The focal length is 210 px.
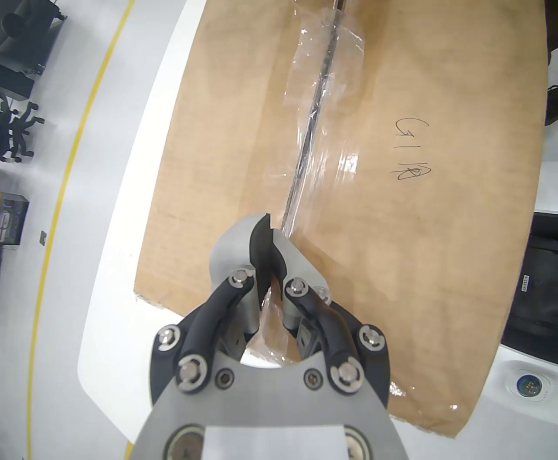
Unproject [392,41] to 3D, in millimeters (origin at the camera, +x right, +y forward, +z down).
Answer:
(72, 115, -114)

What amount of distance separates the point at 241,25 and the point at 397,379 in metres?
0.262

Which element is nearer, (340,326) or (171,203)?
(340,326)

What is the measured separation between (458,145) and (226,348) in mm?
143

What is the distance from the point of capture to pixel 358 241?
11.6 centimetres

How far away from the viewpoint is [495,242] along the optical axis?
9.3cm

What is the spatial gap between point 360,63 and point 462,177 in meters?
0.089

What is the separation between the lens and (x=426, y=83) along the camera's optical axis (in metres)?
0.107

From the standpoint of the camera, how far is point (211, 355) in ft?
0.205

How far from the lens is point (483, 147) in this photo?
3.76 inches

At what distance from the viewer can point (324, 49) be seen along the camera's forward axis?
13.0 centimetres

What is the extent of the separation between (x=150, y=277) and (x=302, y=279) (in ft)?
0.458

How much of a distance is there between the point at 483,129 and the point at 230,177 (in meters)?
0.146

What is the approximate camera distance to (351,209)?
119 millimetres

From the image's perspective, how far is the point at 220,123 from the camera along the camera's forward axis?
0.156 meters

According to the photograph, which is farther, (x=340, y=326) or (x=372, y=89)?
(x=372, y=89)

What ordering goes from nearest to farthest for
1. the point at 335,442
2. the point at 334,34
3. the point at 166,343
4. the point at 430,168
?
the point at 335,442 → the point at 166,343 → the point at 430,168 → the point at 334,34

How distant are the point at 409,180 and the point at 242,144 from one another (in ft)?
0.354

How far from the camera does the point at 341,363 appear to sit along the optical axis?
0.060 metres

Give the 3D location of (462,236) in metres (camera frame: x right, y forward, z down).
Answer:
(0.094, 0.098, 0.002)

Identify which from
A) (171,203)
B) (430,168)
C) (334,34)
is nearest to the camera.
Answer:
(430,168)

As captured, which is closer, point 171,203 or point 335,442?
point 335,442

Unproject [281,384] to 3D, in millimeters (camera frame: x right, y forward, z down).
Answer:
(3, 57, 43)
